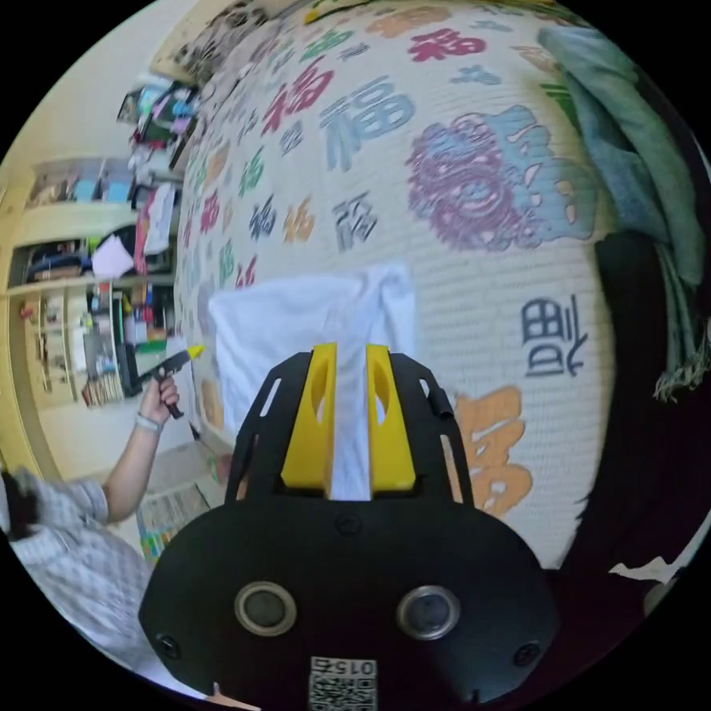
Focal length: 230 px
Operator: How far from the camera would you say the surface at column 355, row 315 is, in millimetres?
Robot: 249 millimetres
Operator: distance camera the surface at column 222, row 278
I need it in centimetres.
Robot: 45.0 centimetres
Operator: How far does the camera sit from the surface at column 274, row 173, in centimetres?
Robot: 30.3 centimetres
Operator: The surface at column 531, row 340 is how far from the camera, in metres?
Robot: 0.156 metres
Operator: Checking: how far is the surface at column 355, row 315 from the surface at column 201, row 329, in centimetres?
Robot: 56.5 centimetres
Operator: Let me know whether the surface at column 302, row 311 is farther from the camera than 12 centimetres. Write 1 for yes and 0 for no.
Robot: 1
